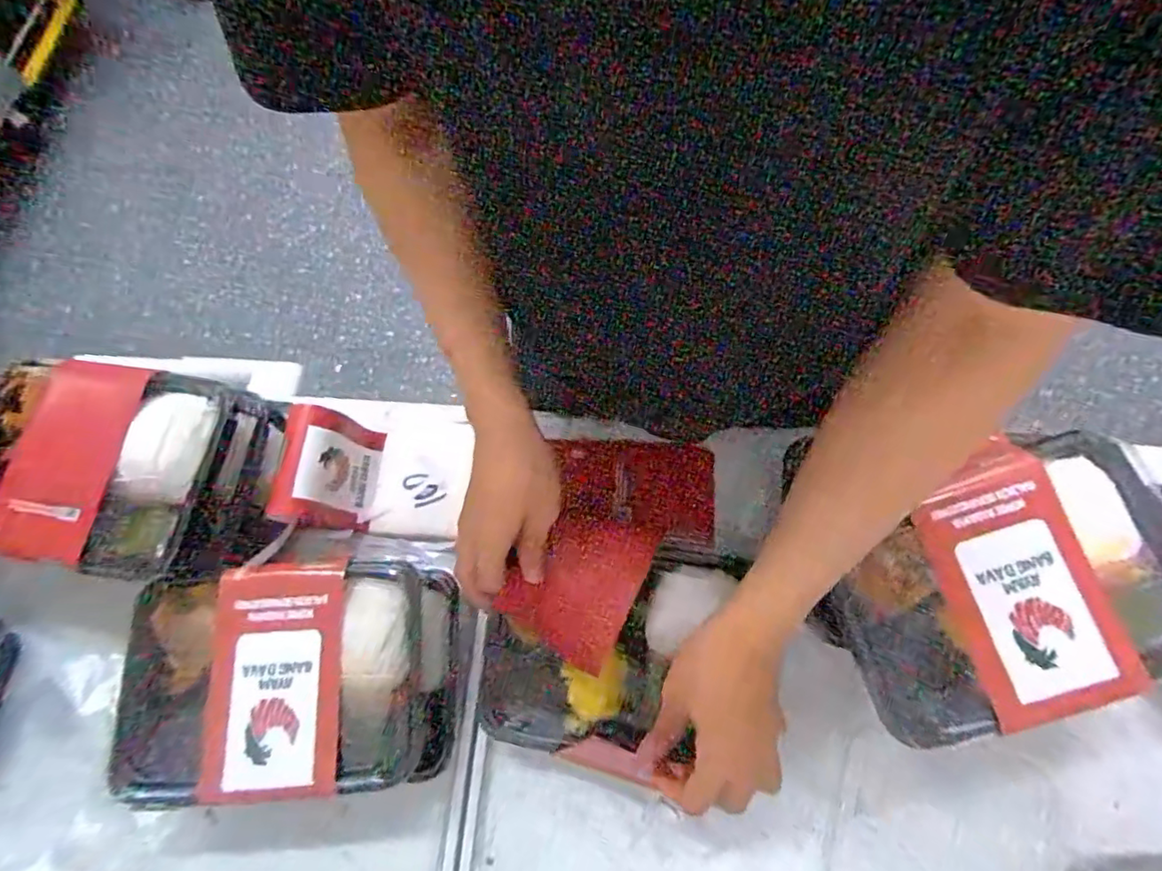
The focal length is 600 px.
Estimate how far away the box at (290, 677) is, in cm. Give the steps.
Edge pixels: (120, 686), (469, 659)
Physical size ≈ 27.5 cm
Size in pixels = √((469 − 120)² + (686 − 659)²) = 350 px
Distance from the camera = focal length × physical size / size in pixels = 600 × 27.5 / 350 = 47.1 cm
